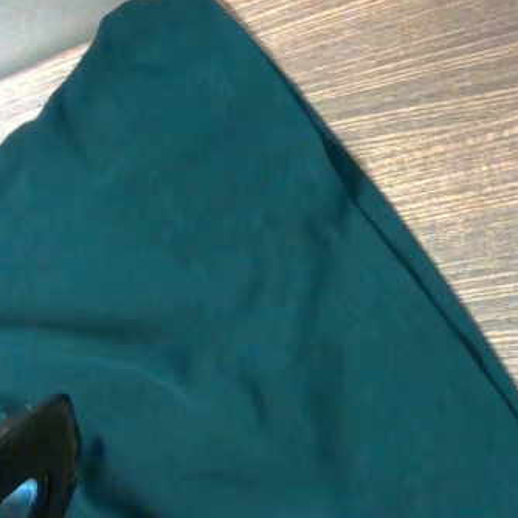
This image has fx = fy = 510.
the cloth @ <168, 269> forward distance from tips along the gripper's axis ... 201mm
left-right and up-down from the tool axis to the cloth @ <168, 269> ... Left 101mm and down 75mm
